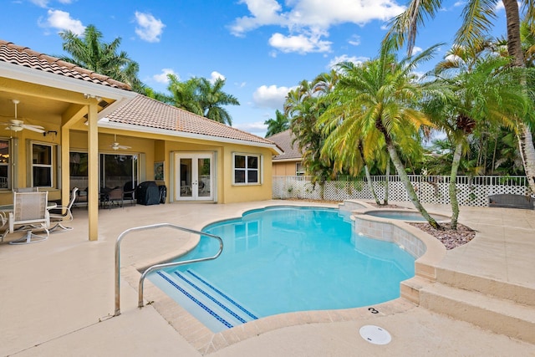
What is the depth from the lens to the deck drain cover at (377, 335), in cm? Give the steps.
Edge pixels: (359, 330), (391, 339)
Physical span across the view ≈ 36.8 cm
Span in pixels = √((391 - 359)² + (339 - 330)²) = 33 px
Focal length ≈ 260 px
Distance from the camera = focal length × physical span / span in pixels = 260 × 36.8 / 33 = 289.9 cm
